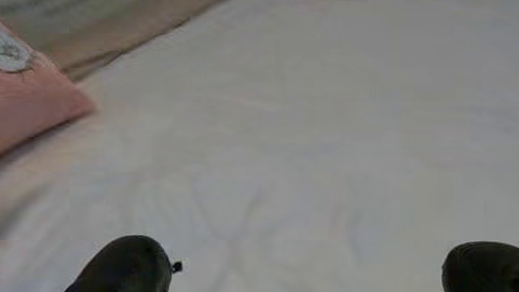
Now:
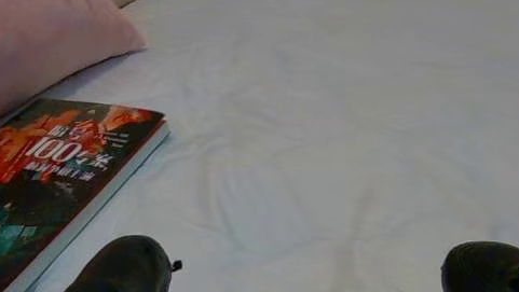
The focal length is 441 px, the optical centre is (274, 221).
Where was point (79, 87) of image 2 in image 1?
[35, 145]
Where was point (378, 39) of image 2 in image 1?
[284, 85]
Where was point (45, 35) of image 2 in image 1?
[3, 105]
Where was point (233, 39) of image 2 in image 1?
[167, 97]
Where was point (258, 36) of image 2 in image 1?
[188, 92]
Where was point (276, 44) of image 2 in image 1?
[201, 97]
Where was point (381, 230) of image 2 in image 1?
[251, 221]
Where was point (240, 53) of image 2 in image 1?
[170, 107]
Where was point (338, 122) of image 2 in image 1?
[237, 150]
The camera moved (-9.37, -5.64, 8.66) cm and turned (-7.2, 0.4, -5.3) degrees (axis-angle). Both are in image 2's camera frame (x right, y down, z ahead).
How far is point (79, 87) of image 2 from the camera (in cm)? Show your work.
In image 1: (35, 145)
Lens distortion: small
Without the rotation = (35, 145) rotated by (7.2, -0.4, 5.3) degrees = (34, 63)
Shift in x = 34 - 79 = -45 px
Pixels from centre = 34 - 274 = -240 px
Depth = (focal length × move right - pixels from centre × move ahead) / shift = (441 × (-9.37) - (-240) × 8.66) / (-45) = (-4132.17 - (-2078.4)) / (-45) = -2053.77 / (-45) = 45.6 cm
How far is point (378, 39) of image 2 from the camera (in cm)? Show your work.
In image 1: (284, 85)
Lens distortion: small
Without the rotation = (284, 85) rotated by (7.2, -0.4, 5.3) degrees = (297, 23)
Shift in x = 297 - 378 = -81 px
Pixels from centre = 297 - 274 = 23 px
Depth = (focal length × move right - pixels from centre × move ahead) / shift = (441 × (-9.37) - 23 × 8.66) / (-81) = (-4132.17 - 199.18) / (-81) = -4331.35 / (-81) = 53.5 cm
